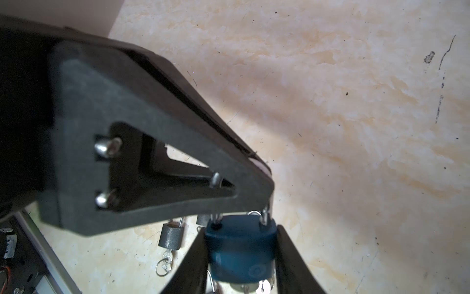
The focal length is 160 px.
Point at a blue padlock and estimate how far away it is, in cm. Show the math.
Position in the image: (240, 241)
Edge pixels: (208, 249), (275, 249)
Size in pixels = 275 - 208 = 67 px
True size: about 3.2 cm
Distance from the camera = focal length * true size / size in pixels = 160 * 3.2 / 67 = 7.6 cm
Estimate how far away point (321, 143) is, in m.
0.243
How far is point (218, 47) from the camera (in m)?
0.341
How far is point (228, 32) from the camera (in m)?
0.347
